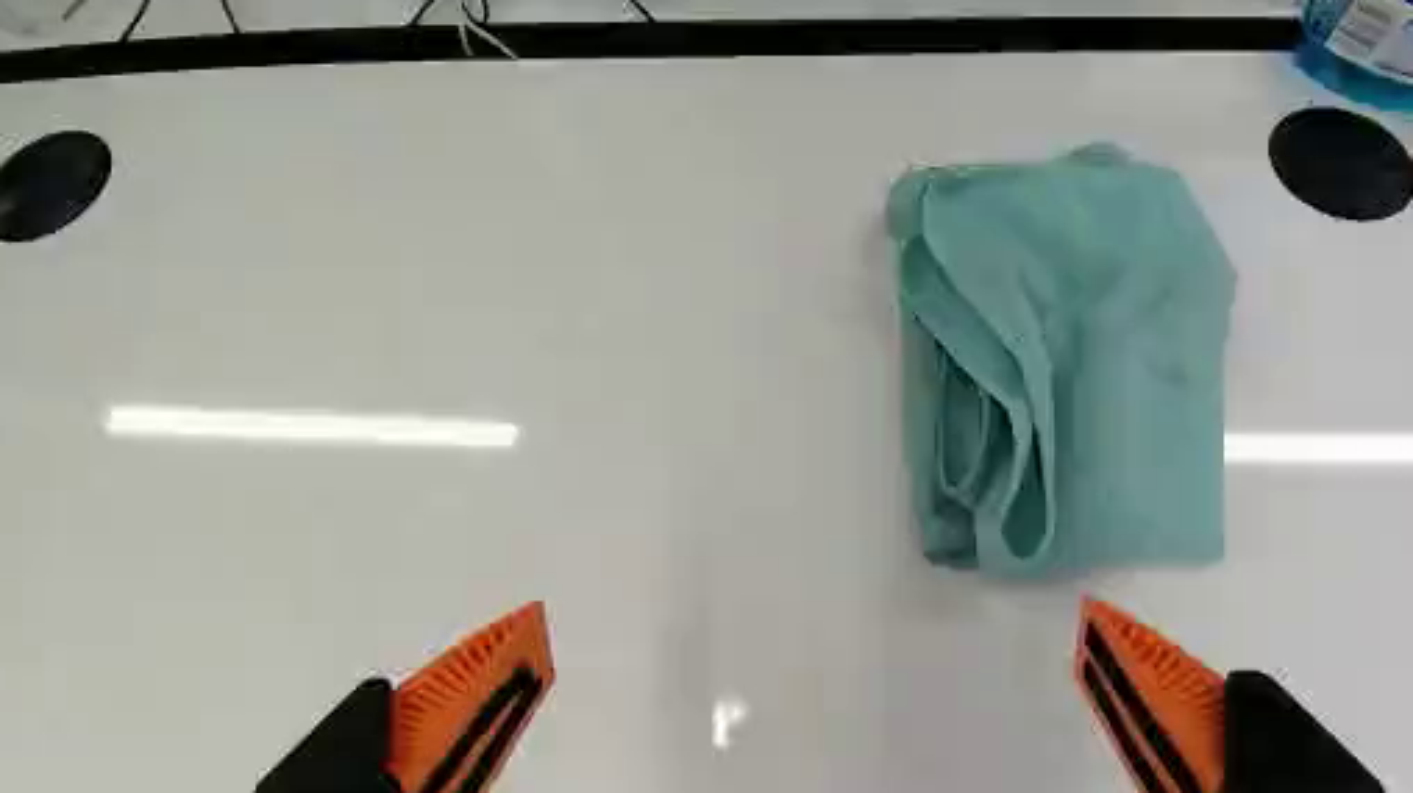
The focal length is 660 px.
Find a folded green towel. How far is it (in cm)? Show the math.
Pixel: (1072, 368)
Opposite edges: (899, 374), (1223, 350)
Size in the image = √((1223 - 899)² + (374 - 350)²) = 325 px
Physical size ≈ 16.7 cm
Distance from the camera = focal length · physical size / size in the image = 660 · 16.7 / 325 = 33.9 cm
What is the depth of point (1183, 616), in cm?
32.0
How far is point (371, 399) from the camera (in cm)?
36.2
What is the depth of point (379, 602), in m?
0.324
